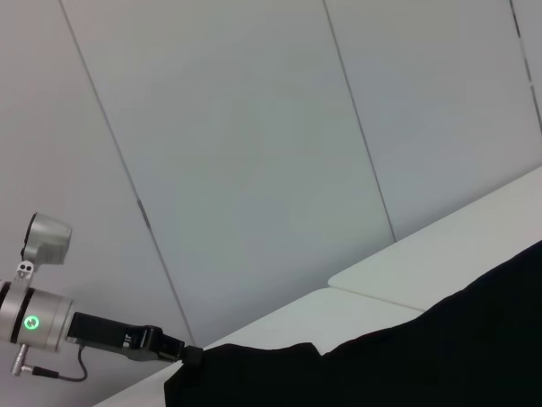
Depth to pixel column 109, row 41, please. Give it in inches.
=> Around 30 in.
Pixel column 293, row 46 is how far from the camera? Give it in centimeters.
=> About 86 cm.
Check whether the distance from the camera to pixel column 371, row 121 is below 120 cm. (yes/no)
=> Yes.
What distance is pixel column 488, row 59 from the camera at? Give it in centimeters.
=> The camera is 102 cm from pixel column 488, row 59.
